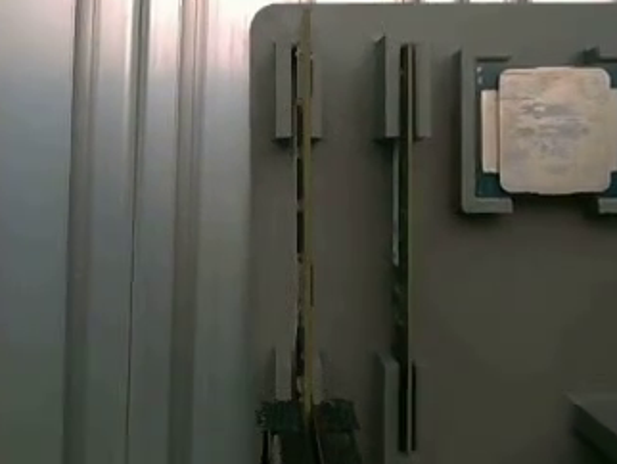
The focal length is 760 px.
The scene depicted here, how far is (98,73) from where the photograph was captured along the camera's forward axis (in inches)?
10.76

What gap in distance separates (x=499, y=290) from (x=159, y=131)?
0.136 metres

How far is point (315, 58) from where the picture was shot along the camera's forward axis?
269 mm

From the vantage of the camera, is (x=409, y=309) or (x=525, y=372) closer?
(x=409, y=309)

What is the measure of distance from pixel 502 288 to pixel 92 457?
6.42 inches

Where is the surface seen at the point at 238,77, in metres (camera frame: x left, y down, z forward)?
(0.026, -0.057, 0.274)

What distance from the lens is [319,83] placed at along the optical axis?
26.8 cm

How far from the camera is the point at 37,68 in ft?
0.889

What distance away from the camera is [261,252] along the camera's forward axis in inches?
10.87

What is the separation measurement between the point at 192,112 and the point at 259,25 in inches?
1.59

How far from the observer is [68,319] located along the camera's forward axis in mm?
279

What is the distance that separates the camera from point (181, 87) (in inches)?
10.89

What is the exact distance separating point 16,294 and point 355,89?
0.480 ft

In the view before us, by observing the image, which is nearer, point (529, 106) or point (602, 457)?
point (529, 106)

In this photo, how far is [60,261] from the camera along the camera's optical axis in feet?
0.907

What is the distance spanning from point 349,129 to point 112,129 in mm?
88

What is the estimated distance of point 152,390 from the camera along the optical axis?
11.12 inches

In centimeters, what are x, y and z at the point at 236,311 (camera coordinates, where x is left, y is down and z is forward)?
(2.7, 2.9, 28.0)

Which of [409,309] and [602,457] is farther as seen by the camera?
[602,457]

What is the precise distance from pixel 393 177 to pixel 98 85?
11.4 centimetres

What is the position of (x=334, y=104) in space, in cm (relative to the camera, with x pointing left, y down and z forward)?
(-0.9, -4.6, 27.1)
